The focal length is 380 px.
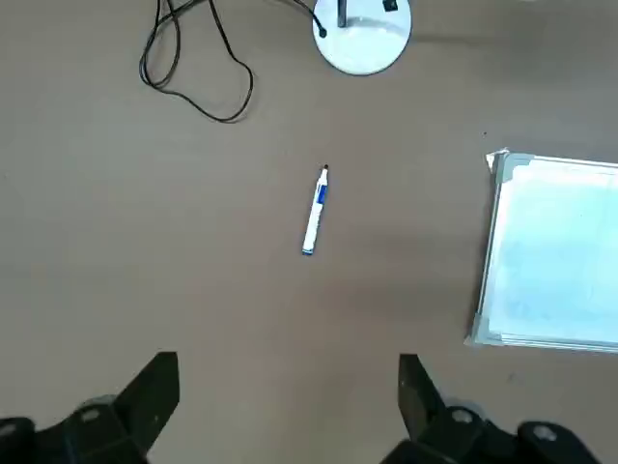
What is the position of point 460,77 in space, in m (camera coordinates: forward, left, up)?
(0.544, -0.218, 0.233)

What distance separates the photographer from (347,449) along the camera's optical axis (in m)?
0.606

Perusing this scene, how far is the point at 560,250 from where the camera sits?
1.872 feet

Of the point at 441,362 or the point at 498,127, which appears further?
the point at 441,362

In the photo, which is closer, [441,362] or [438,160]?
[438,160]

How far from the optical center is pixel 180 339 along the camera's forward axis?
581 millimetres

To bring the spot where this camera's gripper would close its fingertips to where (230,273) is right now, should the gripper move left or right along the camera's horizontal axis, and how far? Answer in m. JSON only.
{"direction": "left", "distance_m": 0.114}

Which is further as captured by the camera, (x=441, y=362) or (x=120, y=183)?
(x=441, y=362)

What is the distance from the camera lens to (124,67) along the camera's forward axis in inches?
20.98

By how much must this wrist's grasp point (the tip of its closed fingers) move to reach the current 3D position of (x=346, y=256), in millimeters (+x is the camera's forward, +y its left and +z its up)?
(416, -62, 21)

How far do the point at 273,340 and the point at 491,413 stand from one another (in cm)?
37.6

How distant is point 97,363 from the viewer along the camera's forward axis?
583mm

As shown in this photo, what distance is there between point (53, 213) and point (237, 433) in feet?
1.454

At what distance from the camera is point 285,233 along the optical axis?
1.857 feet

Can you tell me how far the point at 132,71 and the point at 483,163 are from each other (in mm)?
531

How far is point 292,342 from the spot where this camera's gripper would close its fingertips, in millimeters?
445

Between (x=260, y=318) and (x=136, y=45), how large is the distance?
1.431 ft

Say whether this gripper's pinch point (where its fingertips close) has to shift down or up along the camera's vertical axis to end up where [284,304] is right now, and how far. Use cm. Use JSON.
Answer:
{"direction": "down", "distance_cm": 5.4}

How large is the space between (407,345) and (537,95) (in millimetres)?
424

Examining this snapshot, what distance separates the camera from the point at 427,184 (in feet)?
1.843

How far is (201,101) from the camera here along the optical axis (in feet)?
1.775

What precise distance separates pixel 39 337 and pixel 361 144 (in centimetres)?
57.7

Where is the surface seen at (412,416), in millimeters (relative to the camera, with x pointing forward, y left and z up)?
(117, -32, -56)

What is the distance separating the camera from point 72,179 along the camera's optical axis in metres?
0.550

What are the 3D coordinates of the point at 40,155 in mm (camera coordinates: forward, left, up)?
(544, 397, 121)
